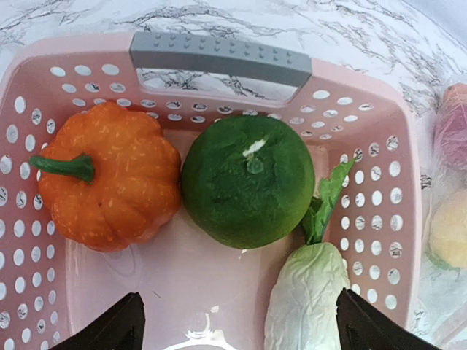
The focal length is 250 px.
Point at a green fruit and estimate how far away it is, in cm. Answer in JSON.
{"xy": [249, 173], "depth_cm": 11.5}
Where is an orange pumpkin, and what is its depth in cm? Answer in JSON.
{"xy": [109, 191], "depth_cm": 10.0}
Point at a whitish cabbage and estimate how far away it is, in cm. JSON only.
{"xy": [314, 277], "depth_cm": 12.8}
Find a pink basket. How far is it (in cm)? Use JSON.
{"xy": [198, 284], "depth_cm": 15.2}
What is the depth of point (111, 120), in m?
0.105
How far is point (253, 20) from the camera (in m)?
0.198
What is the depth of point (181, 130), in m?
0.163
